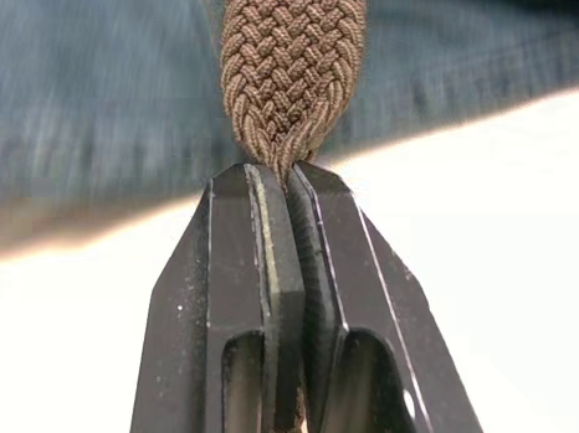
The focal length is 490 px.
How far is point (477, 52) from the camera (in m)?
0.162
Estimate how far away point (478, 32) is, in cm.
16.2
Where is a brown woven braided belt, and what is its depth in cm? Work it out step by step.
Location: (293, 21)
Endpoints: (225, 16), (362, 23)
Span in pixels = √((362 - 225)² + (23 - 16)²) = 137 px
True span ≈ 2.8 cm
Distance = focal length × true span / span in pixels = 490 × 2.8 / 137 = 10.0 cm
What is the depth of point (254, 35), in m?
0.097
